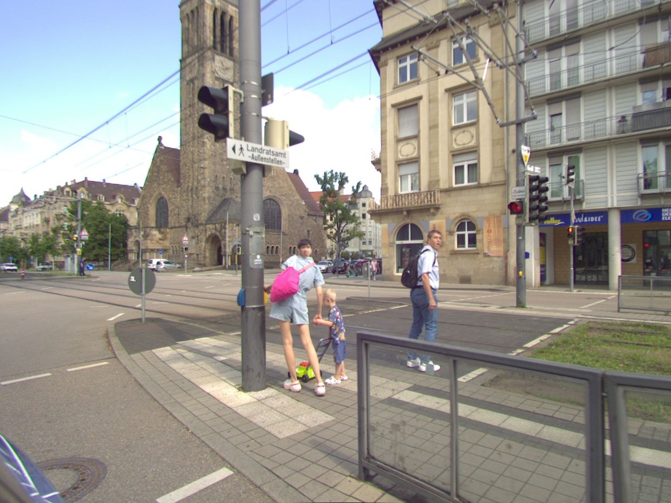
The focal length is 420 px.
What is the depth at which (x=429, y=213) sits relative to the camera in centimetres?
2590

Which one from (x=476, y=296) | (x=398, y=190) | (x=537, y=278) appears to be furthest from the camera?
(x=398, y=190)

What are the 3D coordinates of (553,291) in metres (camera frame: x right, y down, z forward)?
(10.56, 1.85, 19.96)

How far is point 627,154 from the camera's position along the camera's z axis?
761 inches

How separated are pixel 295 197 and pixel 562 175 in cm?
6404

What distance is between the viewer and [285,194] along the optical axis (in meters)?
77.1

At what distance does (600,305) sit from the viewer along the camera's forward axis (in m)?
12.4

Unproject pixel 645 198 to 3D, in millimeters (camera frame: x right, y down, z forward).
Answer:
(14333, -2365, 18902)

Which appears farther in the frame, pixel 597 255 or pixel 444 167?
pixel 597 255

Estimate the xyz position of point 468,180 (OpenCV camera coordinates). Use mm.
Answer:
(7993, -4169, 24804)

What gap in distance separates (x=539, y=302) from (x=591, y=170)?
10392 millimetres

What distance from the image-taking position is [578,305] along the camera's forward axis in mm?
12345

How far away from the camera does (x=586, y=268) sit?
24.2m

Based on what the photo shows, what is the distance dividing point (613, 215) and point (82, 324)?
25.3m

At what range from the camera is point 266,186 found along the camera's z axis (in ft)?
242

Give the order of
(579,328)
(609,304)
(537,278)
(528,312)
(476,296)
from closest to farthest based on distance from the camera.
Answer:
(579,328) → (528,312) → (609,304) → (476,296) → (537,278)

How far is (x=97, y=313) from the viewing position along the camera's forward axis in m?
11.5

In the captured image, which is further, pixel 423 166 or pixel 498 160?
pixel 423 166

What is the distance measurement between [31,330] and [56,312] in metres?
3.56

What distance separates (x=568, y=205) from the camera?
21.0 metres

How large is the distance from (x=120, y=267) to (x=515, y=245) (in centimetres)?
6482

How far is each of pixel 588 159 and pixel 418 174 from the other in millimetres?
9689
